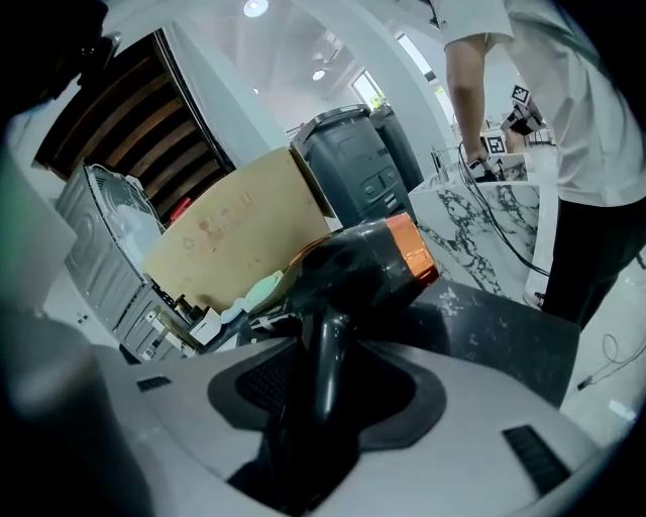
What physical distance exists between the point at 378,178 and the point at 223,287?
93.5 centimetres

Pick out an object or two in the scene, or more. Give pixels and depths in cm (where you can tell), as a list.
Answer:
- dark marble sink counter (485, 328)
- black hair dryer (368, 262): 9.6 cm

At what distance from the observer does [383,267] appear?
0.308 feet

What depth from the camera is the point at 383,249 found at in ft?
0.310

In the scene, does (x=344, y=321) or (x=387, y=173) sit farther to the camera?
(x=387, y=173)

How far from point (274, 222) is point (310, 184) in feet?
0.500

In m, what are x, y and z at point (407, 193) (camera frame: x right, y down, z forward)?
(0.562, -0.479, 0.931)

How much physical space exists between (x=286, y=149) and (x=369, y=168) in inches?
24.77

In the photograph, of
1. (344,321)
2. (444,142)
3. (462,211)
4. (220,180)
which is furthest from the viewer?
(444,142)

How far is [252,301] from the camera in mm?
345

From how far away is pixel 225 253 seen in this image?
34.6cm

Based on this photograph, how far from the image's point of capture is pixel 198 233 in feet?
0.987

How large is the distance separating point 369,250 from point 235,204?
357 millimetres

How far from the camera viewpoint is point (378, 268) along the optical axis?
0.310 ft

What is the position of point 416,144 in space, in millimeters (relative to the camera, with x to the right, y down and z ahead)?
(582, -757, 753)

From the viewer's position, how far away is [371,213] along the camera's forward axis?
2.792ft

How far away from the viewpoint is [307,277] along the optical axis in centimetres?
11.1

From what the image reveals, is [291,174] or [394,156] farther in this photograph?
[394,156]
